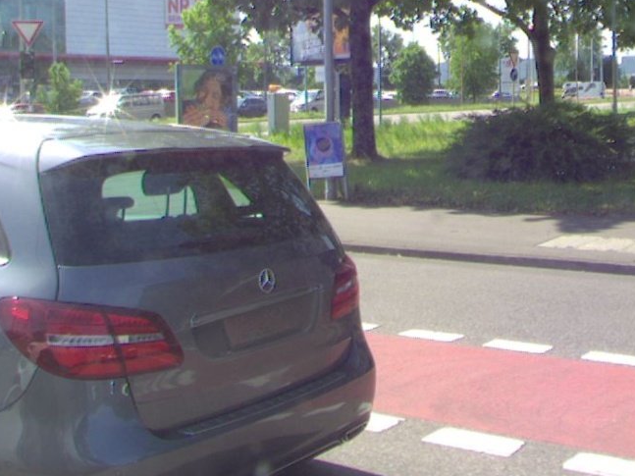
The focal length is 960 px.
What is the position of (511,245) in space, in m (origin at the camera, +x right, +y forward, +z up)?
(2.32, 11.41, -0.09)

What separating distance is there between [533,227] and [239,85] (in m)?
11.5

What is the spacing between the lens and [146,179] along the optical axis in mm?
3310

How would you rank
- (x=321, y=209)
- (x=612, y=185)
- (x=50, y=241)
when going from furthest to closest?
(x=612, y=185) → (x=321, y=209) → (x=50, y=241)

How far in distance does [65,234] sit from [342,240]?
1.19 metres

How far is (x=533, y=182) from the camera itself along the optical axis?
55.6 ft

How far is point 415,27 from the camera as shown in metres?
28.8

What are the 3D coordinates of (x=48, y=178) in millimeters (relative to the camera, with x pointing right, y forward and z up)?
(-858, 3196, 191)

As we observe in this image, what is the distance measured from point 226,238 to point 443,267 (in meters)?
7.50

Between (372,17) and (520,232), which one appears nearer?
(520,232)

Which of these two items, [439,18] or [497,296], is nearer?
[497,296]

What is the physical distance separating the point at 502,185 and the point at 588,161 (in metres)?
1.69

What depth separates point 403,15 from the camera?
28240 mm

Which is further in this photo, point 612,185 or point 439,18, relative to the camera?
point 439,18

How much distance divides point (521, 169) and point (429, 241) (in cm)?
578

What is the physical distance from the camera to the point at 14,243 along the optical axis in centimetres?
314

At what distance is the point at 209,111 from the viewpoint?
73.9 feet

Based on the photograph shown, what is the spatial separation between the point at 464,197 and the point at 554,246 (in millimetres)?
3905

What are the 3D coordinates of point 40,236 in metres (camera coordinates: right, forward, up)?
(-0.86, 3.11, 0.01)

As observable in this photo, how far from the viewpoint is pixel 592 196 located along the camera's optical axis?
48.7 ft

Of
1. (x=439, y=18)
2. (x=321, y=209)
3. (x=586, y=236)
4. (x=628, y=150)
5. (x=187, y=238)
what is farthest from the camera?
(x=439, y=18)

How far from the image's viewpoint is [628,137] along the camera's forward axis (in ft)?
62.7

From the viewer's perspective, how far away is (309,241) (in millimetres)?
3753
